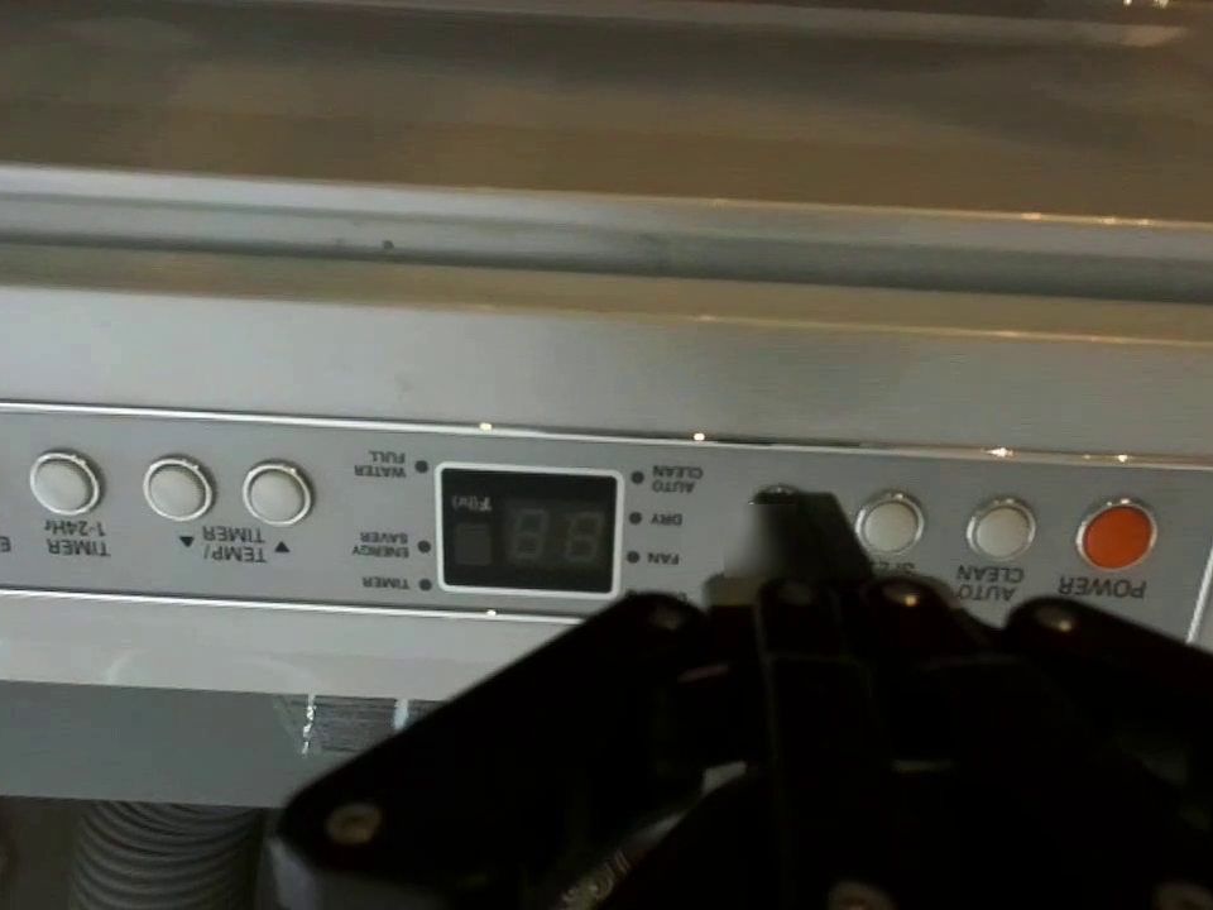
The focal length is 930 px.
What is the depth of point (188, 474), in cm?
21.0
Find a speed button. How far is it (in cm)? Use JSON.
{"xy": [892, 522], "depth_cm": 21.3}
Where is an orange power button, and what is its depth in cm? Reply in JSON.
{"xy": [1117, 536], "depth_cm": 21.2}
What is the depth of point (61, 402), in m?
0.20
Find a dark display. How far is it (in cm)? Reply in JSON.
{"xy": [527, 530], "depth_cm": 21.4}
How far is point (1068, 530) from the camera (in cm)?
21.3
